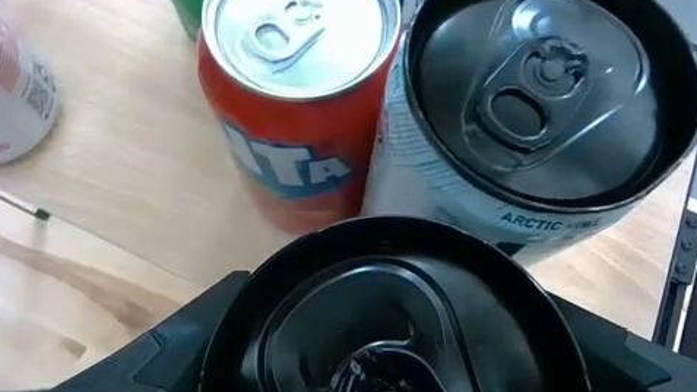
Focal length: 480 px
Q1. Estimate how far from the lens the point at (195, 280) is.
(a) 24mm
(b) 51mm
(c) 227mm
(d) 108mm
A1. c

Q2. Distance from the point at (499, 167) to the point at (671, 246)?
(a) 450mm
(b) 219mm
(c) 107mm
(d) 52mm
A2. b

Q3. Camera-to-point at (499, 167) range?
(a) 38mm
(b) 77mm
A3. b

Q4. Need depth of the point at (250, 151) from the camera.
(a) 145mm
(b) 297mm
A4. a

